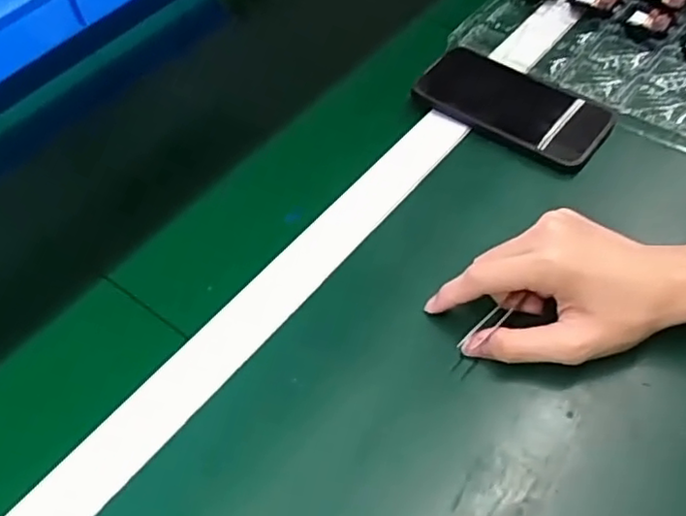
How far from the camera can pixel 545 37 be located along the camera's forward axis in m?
0.65

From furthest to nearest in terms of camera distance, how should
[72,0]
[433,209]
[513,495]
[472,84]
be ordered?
[72,0] → [472,84] → [433,209] → [513,495]

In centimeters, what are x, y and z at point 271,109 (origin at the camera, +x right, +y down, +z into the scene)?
(-17.1, -35.7, 163.9)

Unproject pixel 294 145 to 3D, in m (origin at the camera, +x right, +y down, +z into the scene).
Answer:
(-0.042, -0.096, 0.580)

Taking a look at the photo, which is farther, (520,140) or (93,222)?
(93,222)

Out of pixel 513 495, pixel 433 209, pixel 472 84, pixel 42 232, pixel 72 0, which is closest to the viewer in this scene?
pixel 513 495

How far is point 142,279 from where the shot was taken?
0.51 m

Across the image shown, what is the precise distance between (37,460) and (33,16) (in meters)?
0.44

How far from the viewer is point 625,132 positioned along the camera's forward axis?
55.8 cm

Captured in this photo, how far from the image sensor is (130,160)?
1.59 meters

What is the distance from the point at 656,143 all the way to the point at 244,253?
341 mm

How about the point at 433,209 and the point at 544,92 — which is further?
the point at 544,92

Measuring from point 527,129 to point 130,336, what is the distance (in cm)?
35.2

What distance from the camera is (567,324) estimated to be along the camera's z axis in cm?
42.5

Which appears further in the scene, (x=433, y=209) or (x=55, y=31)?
(x=55, y=31)

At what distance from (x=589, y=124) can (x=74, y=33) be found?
51.9 cm

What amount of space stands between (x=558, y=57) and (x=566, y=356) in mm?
319

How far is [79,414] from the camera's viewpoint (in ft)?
1.52

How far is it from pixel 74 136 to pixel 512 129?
1.09 meters

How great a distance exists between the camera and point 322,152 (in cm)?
58.2

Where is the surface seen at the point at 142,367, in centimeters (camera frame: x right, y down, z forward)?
(-13.9, 7.6, 47.6)

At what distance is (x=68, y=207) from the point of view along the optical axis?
149.2 centimetres

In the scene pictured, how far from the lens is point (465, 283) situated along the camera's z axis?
43.7cm
